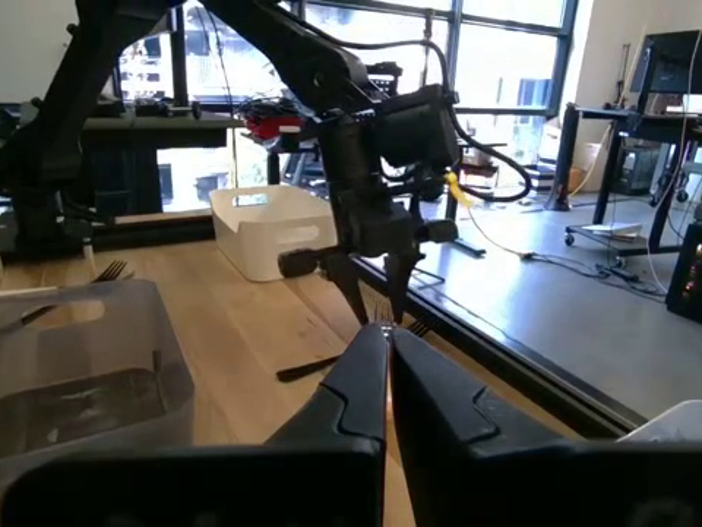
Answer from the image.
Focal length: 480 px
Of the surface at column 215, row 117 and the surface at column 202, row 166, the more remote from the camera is the surface at column 202, row 166.
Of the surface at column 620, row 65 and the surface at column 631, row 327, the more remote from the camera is the surface at column 620, row 65.
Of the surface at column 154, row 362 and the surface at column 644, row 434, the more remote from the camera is the surface at column 154, row 362.
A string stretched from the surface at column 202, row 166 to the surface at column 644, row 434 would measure 3.7 m.
